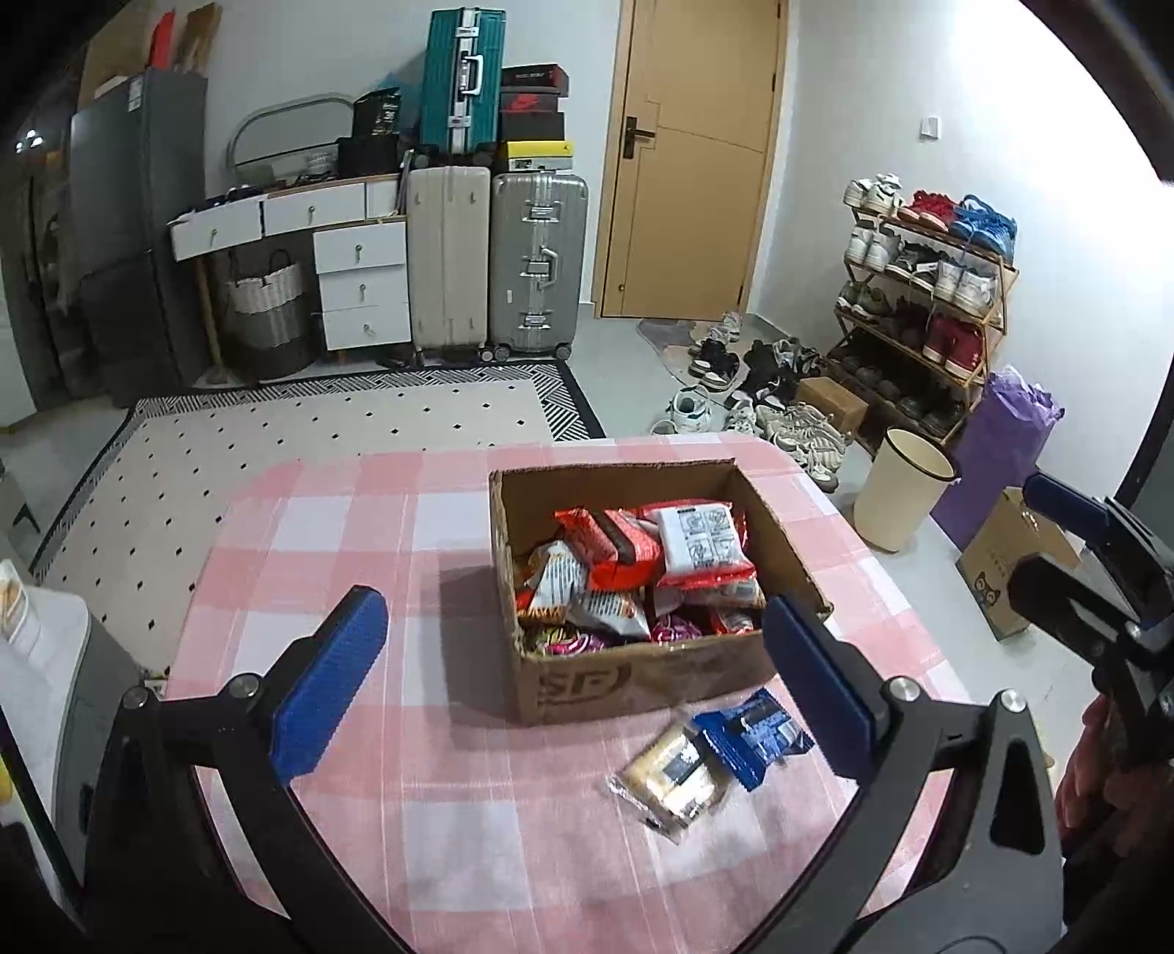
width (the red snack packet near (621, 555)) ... 4 centimeters
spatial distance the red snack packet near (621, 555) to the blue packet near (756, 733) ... 15 centimeters
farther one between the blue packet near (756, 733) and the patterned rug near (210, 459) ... The patterned rug
